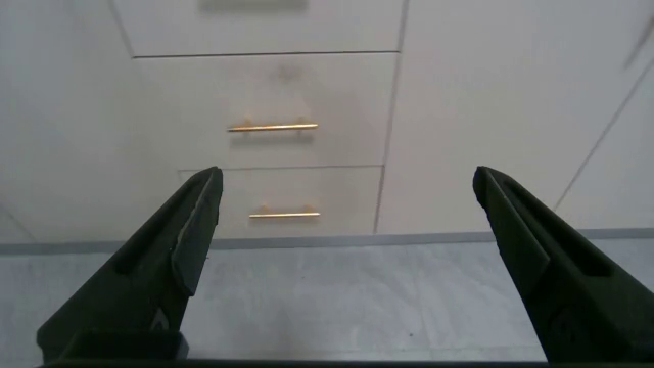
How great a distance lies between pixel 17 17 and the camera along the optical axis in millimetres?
464

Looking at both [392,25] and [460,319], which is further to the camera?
[460,319]

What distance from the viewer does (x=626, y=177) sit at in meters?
0.722

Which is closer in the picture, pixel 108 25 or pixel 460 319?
pixel 108 25

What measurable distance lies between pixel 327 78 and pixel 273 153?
183 millimetres

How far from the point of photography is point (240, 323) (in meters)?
0.704

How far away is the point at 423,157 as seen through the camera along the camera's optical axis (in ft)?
2.181

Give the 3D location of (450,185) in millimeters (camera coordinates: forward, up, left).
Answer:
(725, -8, -268)

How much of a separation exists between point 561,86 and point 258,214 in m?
0.631

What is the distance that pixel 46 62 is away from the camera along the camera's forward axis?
1.663 feet

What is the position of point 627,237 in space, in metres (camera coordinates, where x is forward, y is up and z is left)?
(0.874, -0.148, -0.791)

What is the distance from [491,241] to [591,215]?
23.5 centimetres

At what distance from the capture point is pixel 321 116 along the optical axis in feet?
1.925

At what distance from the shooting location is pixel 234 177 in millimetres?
677

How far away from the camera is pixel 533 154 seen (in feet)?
2.216

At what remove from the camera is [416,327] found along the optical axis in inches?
28.51

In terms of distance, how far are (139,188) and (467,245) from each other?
78.3cm

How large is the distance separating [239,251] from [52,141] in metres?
0.439

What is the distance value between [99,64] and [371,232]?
635 millimetres

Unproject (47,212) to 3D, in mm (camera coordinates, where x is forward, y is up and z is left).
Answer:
(739, -68, 620)

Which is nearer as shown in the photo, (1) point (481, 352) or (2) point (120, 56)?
(2) point (120, 56)
